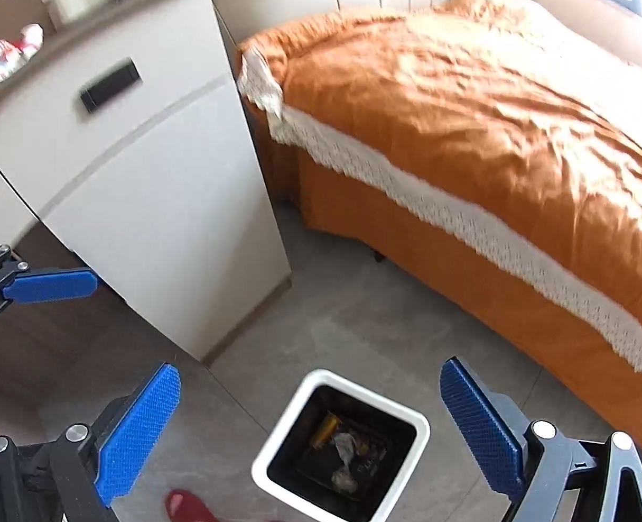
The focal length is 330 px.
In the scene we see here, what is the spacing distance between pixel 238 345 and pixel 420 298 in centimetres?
51.0

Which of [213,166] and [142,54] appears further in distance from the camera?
[213,166]

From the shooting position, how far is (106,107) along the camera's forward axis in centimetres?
28.8

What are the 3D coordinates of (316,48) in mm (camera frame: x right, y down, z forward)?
(-5, -484, 627)

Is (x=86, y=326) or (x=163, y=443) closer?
(x=163, y=443)

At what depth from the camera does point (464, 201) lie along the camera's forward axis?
474 mm

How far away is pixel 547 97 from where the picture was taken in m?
0.511

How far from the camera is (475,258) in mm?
543

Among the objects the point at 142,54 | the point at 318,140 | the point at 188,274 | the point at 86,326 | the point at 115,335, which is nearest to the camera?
the point at 142,54

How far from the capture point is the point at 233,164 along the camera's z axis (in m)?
0.504

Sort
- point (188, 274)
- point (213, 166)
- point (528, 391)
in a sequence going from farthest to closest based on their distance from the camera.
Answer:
point (528, 391), point (188, 274), point (213, 166)

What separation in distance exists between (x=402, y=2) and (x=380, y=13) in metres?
0.185

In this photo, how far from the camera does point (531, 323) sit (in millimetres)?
536

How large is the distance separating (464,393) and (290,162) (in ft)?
2.456

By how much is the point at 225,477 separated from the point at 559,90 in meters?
1.223

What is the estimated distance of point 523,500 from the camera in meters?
0.042

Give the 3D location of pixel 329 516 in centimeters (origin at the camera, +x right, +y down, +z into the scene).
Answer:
(1.6, 35.8, 35.1)

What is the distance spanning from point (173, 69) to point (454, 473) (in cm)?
92.4

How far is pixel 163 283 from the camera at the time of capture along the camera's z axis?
1.687 feet

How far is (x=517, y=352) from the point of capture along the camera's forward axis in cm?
73.0

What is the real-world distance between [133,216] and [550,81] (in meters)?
0.934

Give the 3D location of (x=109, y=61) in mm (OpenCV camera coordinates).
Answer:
(-235, -231, 257)

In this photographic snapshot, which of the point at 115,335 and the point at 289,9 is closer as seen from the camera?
the point at 289,9
